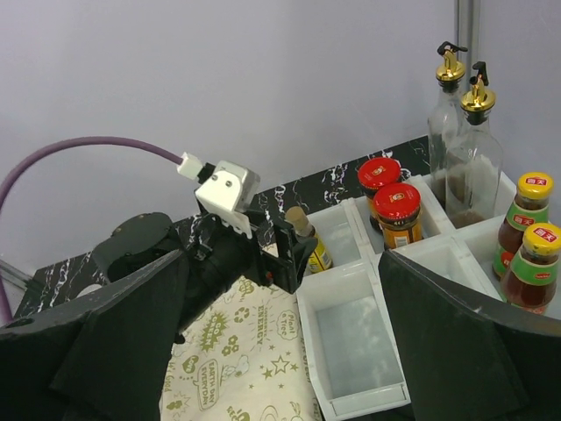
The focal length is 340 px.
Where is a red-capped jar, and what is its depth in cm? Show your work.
Position in the image: (396, 201)
Edge pixels: (392, 184), (409, 243)
Apparent size = √((409 - 392)² + (243 - 184)²) = 61 px
Physical size ≈ 9.3 cm
Distance from the camera = focal length · physical size / apparent size = 340 · 9.3 / 61 = 51.8 cm
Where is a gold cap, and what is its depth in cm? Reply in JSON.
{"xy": [535, 184], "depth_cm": 37.0}
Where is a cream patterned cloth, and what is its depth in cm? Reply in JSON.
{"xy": [238, 368], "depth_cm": 50.8}
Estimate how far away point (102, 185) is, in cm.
76.7
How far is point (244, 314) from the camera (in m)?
0.58
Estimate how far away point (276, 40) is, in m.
0.59
